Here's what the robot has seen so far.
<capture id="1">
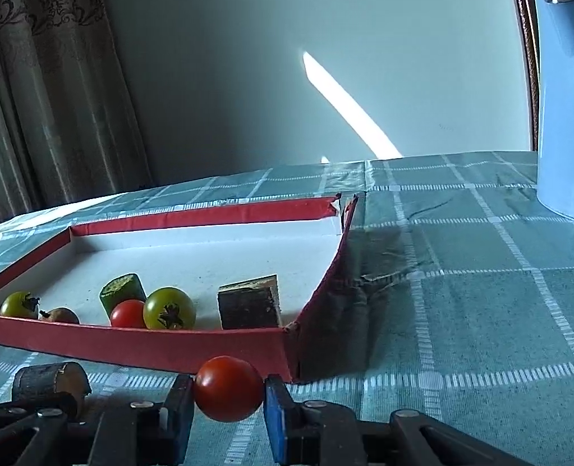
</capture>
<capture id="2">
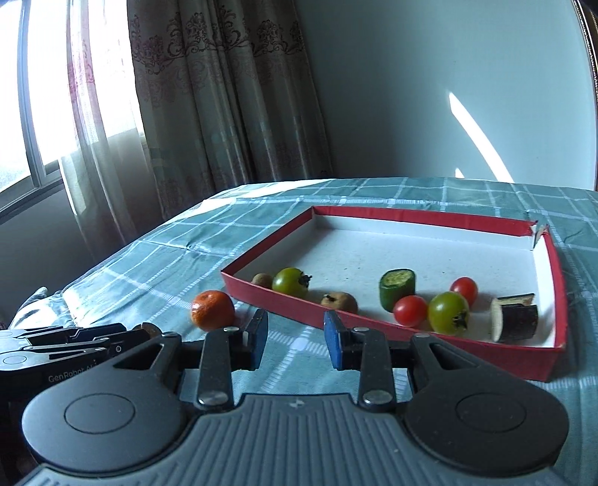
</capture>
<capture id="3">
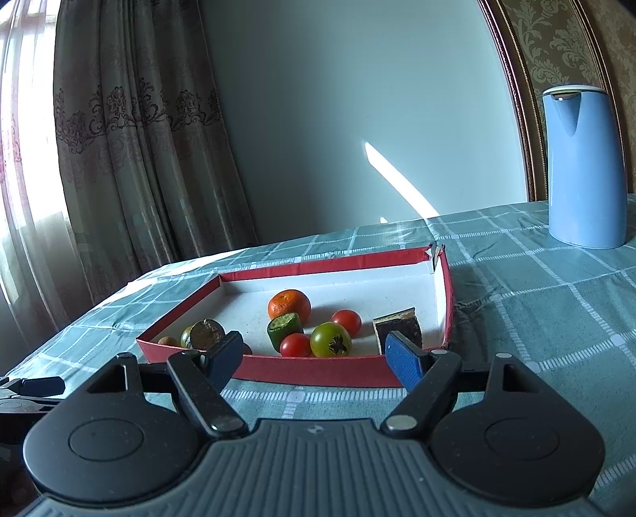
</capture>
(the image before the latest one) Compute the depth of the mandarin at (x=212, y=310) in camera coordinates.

24.2 cm

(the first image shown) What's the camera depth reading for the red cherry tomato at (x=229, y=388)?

12.2 cm

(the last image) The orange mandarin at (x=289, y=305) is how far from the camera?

30.0 cm

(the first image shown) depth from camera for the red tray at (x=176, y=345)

21.0 cm

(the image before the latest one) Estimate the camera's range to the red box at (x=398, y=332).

17.2 cm

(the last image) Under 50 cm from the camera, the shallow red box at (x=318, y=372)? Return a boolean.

true

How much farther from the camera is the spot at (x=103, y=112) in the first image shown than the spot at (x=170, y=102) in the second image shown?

44.7 cm

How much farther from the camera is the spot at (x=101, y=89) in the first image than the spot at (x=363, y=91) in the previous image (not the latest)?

21.2 cm

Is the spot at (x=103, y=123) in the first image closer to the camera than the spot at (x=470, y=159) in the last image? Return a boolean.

false

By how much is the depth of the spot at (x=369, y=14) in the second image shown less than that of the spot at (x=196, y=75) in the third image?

32.8 cm

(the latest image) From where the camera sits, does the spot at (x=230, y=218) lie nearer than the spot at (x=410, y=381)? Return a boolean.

false

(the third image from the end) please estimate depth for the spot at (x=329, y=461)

6.8 cm

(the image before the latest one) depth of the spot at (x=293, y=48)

110.9 cm

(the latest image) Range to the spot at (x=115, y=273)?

91.6 cm

